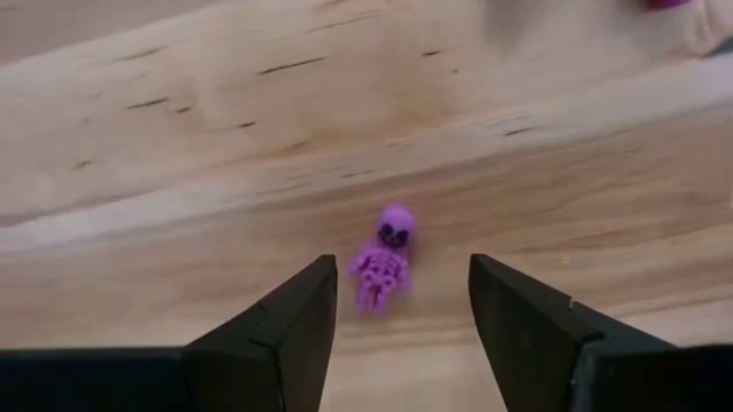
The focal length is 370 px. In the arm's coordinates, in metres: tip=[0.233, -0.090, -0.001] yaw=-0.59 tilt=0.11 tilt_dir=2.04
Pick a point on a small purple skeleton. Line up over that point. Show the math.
Small purple skeleton: at (387, 258)
Where the gripper would land: (409, 252)
Gap right in the picture: about -0.006 m
Gap up in the picture: about -0.002 m
Picture right, in the arm's axes = (cos(yaw), sin(yaw)) = (cos(-0.59), sin(-0.59)) = (0.831, -0.556)
Picture up, in the arm's axes = (-sin(yaw), cos(yaw)) = (0.556, 0.831)
Move = gap right * picture right + gap up * picture up = -0.006 * (0.831, -0.556) + (-0.002) * (0.556, 0.831) = (-0.006, 0.002) m
Goal = tip + move = (0.233, -0.090) + (-0.006, 0.002) = (0.227, -0.088) m
Length of the move = sqrt((-0.006)^2 + 0.002^2) = 0.006 m
Already lined up (within 0.02 m)? 0.006 < 0.02, so yes
